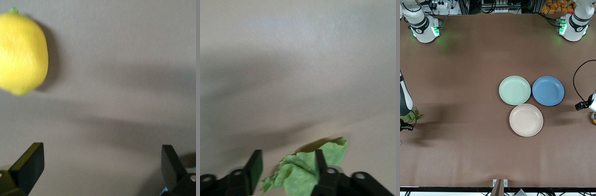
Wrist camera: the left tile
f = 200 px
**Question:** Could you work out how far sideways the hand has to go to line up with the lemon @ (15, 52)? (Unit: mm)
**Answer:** Left by 86 mm

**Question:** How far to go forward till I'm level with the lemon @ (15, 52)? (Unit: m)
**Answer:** 0.034 m

